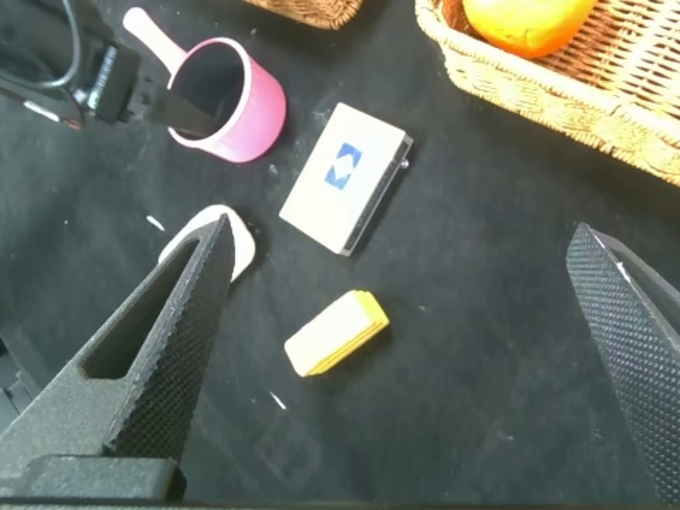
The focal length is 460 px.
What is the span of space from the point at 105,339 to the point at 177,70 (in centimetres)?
34.7

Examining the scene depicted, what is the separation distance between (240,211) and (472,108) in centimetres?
20.7

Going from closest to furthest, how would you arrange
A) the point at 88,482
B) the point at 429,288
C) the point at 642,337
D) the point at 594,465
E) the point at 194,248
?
the point at 88,482, the point at 642,337, the point at 194,248, the point at 594,465, the point at 429,288

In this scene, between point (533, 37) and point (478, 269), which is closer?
point (533, 37)

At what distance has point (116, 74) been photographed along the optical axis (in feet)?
0.998

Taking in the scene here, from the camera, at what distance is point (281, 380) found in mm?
357

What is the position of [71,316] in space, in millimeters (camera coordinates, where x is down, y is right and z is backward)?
(63, -275, -485)

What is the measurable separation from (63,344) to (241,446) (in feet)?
0.811

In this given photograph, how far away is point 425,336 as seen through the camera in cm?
30.8

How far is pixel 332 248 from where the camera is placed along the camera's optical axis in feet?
1.097

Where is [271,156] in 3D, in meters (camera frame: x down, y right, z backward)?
(-0.083, -0.057, -0.392)

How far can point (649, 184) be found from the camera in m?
0.257

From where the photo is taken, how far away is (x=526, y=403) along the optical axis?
0.889 feet

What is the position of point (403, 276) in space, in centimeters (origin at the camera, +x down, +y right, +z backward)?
(1.5, 4.5, -32.2)

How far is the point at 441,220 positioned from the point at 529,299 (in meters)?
0.079

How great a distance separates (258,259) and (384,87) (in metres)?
0.170

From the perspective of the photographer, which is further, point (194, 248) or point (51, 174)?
point (51, 174)

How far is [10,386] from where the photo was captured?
0.570 metres

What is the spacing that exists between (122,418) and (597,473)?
267 mm

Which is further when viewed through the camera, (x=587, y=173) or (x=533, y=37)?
(x=587, y=173)

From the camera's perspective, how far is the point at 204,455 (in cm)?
38.0

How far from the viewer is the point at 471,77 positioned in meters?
0.293

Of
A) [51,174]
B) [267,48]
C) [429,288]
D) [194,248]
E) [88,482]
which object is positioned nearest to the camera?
[88,482]
